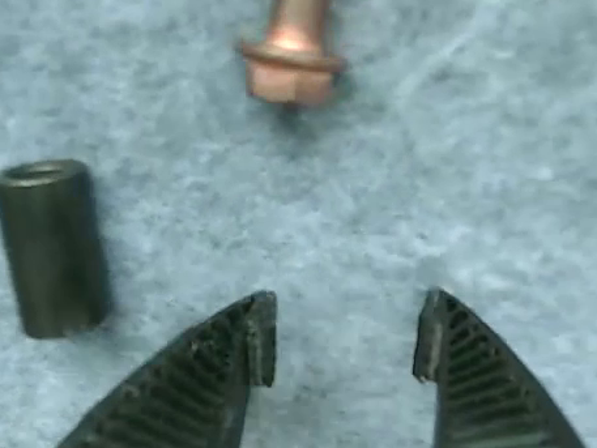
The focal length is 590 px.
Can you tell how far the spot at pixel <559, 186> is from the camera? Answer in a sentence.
The spot at pixel <559, 186> lies at roughly 0.110 m from the camera.
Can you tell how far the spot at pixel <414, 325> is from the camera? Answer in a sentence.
The spot at pixel <414, 325> lies at roughly 0.125 m from the camera.
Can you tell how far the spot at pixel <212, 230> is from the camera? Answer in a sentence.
The spot at pixel <212, 230> lies at roughly 0.126 m from the camera.
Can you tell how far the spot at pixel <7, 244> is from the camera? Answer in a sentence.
The spot at pixel <7, 244> lies at roughly 0.119 m from the camera.
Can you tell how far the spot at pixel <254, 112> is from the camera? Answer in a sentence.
The spot at pixel <254, 112> lies at roughly 0.116 m from the camera.
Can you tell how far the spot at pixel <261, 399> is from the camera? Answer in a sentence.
The spot at pixel <261, 399> lies at roughly 0.138 m from the camera.
